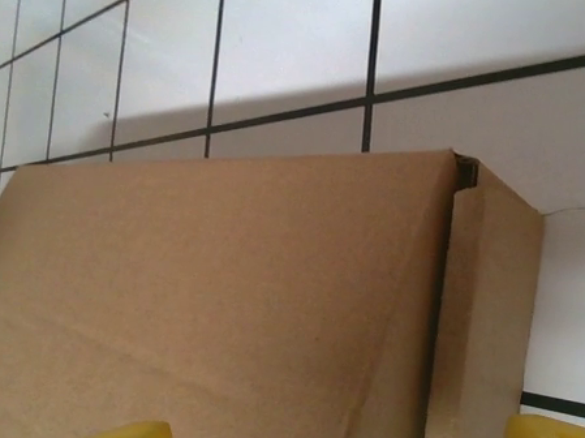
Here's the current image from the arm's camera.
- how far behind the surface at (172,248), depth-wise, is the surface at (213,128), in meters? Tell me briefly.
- by 0.101 metres
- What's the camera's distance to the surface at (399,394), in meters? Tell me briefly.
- 0.109 metres, roughly.
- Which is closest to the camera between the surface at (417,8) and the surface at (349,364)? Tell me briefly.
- The surface at (349,364) sits closer.
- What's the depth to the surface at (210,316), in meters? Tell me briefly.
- Somewhere near 0.141 metres.
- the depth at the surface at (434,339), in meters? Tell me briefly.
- 0.117 metres.
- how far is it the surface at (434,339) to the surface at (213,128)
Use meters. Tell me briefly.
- Estimated: 0.183 metres.
